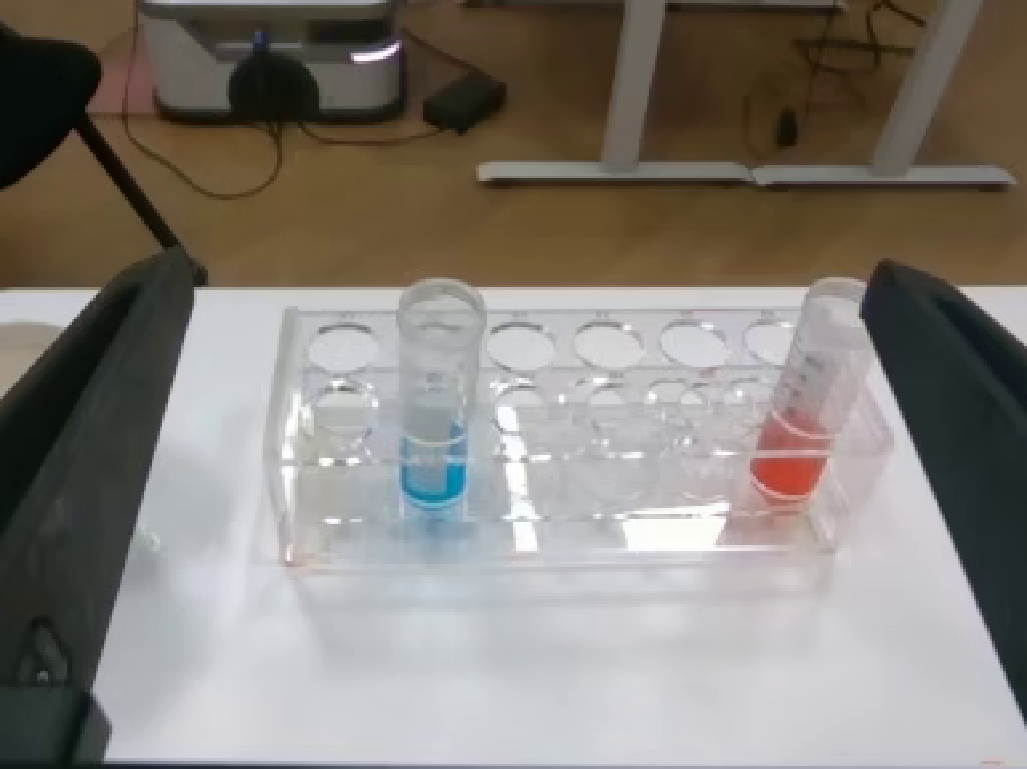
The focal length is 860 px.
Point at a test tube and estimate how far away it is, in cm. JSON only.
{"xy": [831, 355], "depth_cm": 30.4}
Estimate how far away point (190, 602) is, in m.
0.342
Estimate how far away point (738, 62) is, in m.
2.305
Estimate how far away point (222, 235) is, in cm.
168.0
